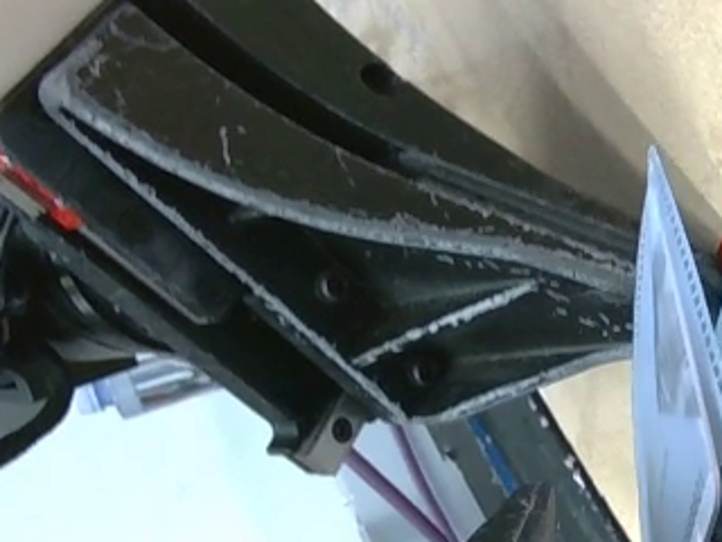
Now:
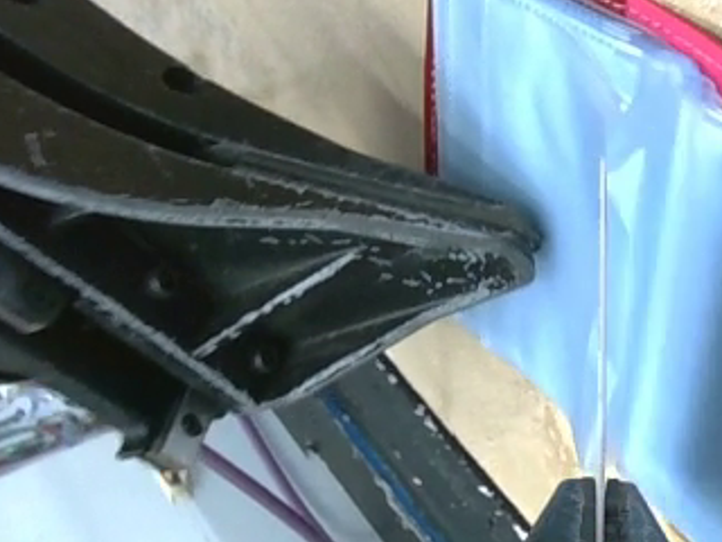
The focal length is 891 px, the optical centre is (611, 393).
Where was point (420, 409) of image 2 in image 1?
[570, 461]
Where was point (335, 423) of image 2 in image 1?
[477, 442]
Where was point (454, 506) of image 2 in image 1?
out of view
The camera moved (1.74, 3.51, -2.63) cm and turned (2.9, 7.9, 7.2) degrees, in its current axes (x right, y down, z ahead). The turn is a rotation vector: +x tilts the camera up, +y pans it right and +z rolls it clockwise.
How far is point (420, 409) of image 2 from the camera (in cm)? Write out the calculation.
Match in image 1: (570, 461)
Lens distortion: small
Corrected for the turn = (570, 461) rotated by (-2.9, -7.9, -7.2) degrees = (457, 520)
Shift in y = 520 - 409 = 111 px
Pixels from centre = 520 - 393 = 127 px
Depth = (focal length × move down - pixels from centre × move ahead) / shift = (891 × 3.51 - 127 × (-2.63)) / 111 = (3127.41 - (-334.01)) / 111 = 3461.42 / 111 = 31.2 cm
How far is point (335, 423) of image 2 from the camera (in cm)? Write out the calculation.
Match in image 1: (477, 442)
Lens distortion: small
Corrected for the turn = (477, 442) rotated by (-2.9, -7.9, -7.2) degrees = (358, 514)
Shift in y = 514 - 423 = 91 px
Pixels from centre = 514 - 393 = 121 px
Depth = (focal length × move down - pixels from centre × move ahead) / shift = (891 × 3.51 - 121 × (-2.63)) / 91 = (3127.41 - (-318.23)) / 91 = 3445.64 / 91 = 37.9 cm
